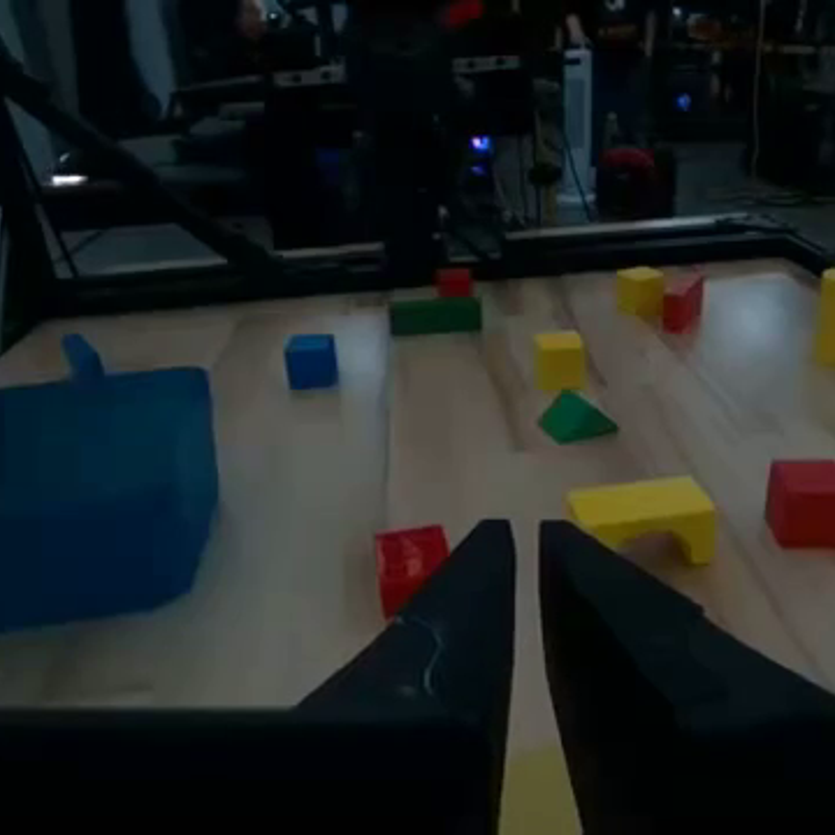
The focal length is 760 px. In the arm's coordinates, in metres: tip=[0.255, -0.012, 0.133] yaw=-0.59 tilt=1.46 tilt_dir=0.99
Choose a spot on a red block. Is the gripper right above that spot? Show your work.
Red block: at (411, 560)
Spot straight below the gripper: below the image
Offset right in the image ≈ -0.040 m
Offset up in the image ≈ 0.169 m
Image right, in the arm's axes = (cos(yaw), sin(yaw)) = (cos(-0.59), sin(-0.59)) = (0.831, -0.556)
Image up, in the arm's axes = (-sin(yaw), cos(yaw)) = (0.556, 0.831)
Move = offset right * image right + offset up * image up = -0.040 * (0.831, -0.556) + 0.169 * (0.556, 0.831) = (0.061, 0.163) m
Goal = tip + move = (0.255, -0.012) + (0.061, 0.163) = (0.316, 0.151) m
Length of the move = sqrt(0.061^2 + 0.163^2) = 0.174 m
Lined up (within 0.02 m)? 0.174 >= 0.02, so no
